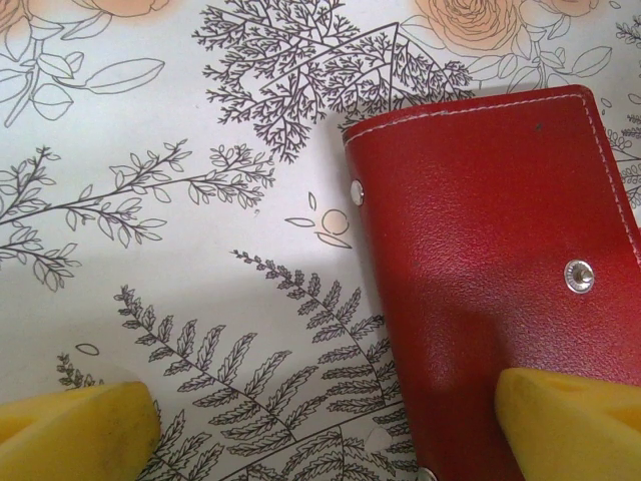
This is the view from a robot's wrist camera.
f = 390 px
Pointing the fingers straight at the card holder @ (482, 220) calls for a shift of 37 mm to the right and 34 mm up.
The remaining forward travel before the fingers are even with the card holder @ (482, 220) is 20 mm.
